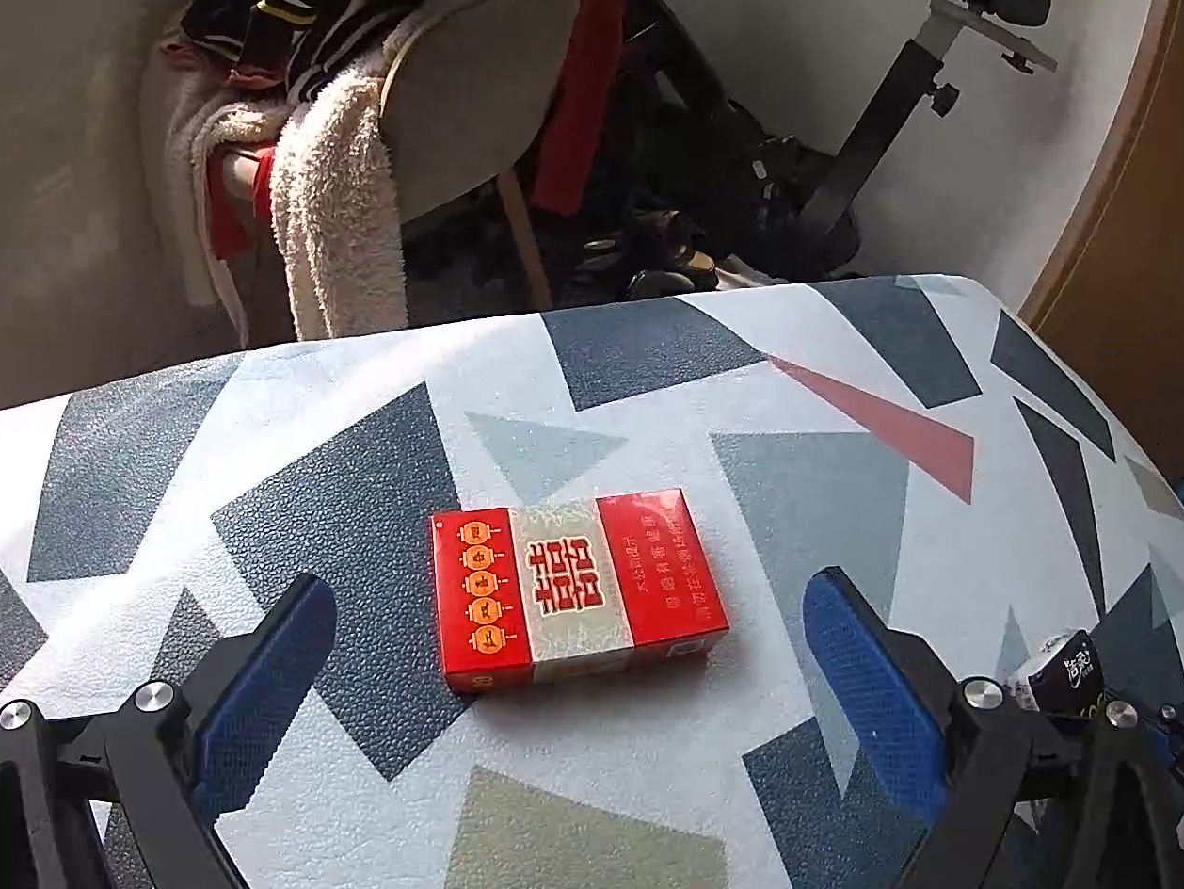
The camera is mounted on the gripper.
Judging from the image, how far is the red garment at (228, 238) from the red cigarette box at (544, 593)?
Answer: 70.0 centimeters
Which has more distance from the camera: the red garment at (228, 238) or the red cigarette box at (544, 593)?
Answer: the red garment
